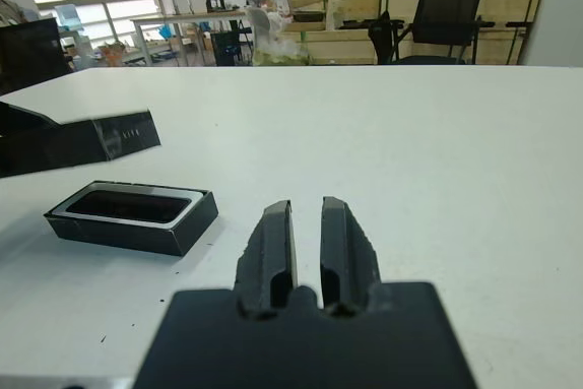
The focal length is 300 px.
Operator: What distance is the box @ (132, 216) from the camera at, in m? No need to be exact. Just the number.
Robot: 0.20
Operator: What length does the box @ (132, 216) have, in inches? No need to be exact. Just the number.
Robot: 4
